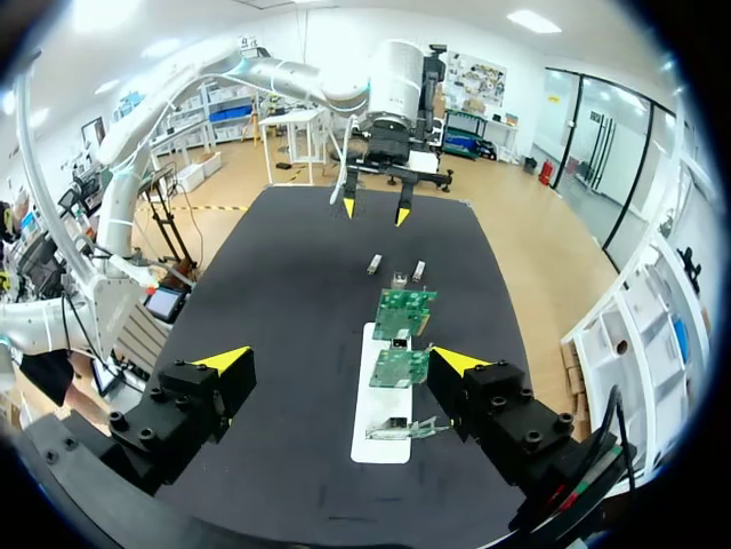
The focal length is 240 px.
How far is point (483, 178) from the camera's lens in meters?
2.732

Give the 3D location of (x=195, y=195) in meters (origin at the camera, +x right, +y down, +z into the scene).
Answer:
(-1.829, -0.847, 2.364)

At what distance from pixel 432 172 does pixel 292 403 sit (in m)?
2.554

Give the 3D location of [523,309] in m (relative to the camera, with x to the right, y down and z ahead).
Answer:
(1.192, 0.297, 1.318)

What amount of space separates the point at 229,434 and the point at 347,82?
63.3 centimetres

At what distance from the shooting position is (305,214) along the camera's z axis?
2.075 ft

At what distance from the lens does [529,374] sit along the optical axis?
0.315 m

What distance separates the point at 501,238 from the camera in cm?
184.2

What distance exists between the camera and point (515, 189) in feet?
8.637

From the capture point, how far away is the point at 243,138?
369.1 centimetres

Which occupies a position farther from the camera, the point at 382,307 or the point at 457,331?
the point at 457,331

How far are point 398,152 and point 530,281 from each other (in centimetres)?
177.5

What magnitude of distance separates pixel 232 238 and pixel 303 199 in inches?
9.50

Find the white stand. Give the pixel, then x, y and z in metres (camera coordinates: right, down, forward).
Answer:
(383, 400), at (0.049, 0.194, 0.306)

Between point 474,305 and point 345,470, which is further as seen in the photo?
point 474,305

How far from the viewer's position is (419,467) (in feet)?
0.765

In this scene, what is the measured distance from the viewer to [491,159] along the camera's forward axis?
11.151 feet

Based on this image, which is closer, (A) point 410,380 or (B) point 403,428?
(B) point 403,428
